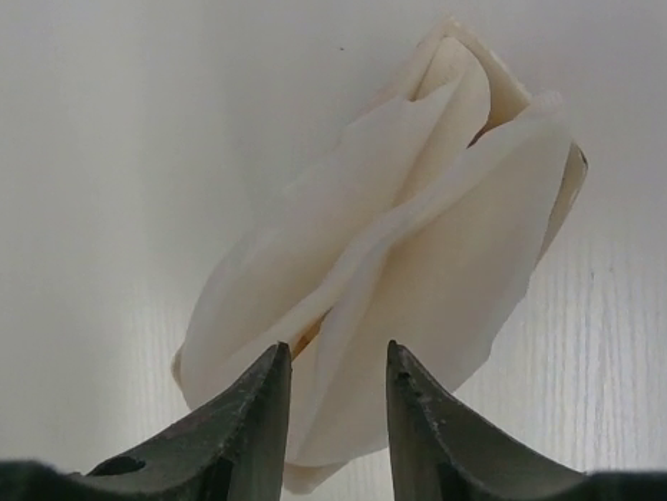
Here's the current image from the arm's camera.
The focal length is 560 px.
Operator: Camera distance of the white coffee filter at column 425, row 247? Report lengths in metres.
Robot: 0.161
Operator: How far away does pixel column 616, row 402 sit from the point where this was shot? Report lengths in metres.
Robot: 0.268
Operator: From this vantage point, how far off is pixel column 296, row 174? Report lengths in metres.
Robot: 0.294
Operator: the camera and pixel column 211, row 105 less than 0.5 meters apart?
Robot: Yes.
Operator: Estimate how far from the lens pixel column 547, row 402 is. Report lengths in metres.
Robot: 0.275
